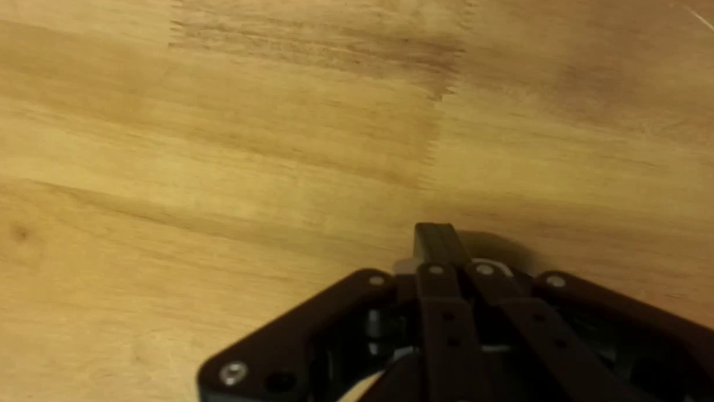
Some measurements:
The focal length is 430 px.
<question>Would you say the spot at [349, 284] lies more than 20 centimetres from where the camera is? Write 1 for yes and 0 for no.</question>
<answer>0</answer>
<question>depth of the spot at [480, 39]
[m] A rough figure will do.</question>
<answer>Around 0.19 metres.</answer>
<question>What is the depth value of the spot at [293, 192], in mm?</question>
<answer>Around 217 millimetres.</answer>
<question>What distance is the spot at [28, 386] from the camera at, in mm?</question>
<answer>Around 259 millimetres.</answer>
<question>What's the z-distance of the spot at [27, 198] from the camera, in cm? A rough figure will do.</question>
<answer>Around 22 centimetres.</answer>
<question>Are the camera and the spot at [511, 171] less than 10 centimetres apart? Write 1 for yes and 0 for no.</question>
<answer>0</answer>
